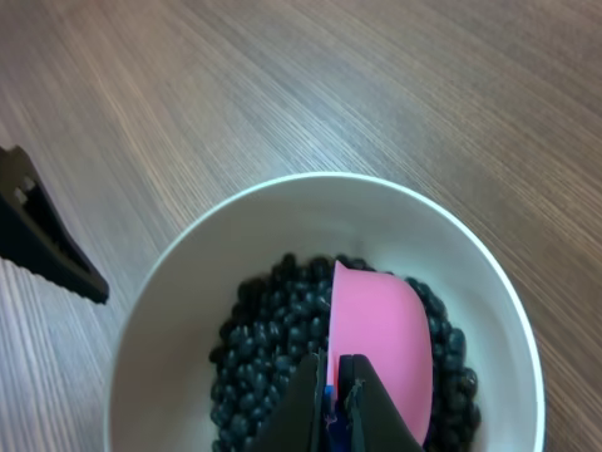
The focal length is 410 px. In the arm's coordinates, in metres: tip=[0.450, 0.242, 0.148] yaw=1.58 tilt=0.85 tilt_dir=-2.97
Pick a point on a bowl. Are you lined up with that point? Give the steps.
Bowl: pixel (311, 214)
Where the gripper would land, going straight down: (386, 391)
Error right in the picture: about -0.028 m
Error up in the picture: about 0.080 m
Picture right, in the arm's axes = (cos(yaw), sin(yaw)) = (cos(1.58), sin(1.58)) = (-0.009, 1.000)
Picture up, in the arm's axes = (-sin(yaw), cos(yaw)) = (-1.000, -0.009)
Move = error right * picture right + error up * picture up = -0.028 * (-0.009, 1.000) + 0.080 * (-1.000, -0.009) = (-0.080, -0.029) m
New position = tip + move = (0.450, 0.242) + (-0.080, -0.029) = (0.370, 0.213) m
Distance to move = sqrt((-0.080)^2 + (-0.029)^2) = 0.085 m
Lined up (within 0.02 m)? 0.085 >= 0.02, so no
